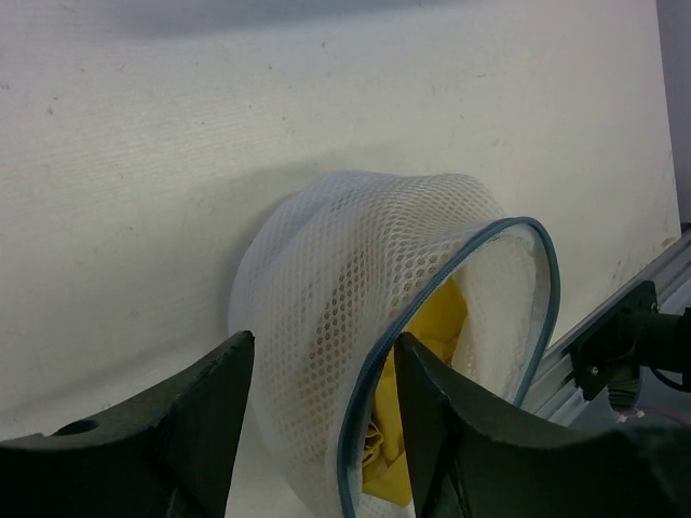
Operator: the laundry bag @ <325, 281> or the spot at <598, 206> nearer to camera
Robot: laundry bag @ <325, 281>
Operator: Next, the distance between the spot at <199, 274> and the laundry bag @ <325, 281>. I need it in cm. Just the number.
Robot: 10
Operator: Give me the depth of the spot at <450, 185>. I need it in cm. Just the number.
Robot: 18
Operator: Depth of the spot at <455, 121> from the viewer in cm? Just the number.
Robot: 34
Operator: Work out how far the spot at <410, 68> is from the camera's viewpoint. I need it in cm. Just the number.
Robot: 32
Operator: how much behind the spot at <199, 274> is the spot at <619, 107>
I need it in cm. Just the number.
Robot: 27
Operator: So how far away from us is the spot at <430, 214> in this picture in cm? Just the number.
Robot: 17
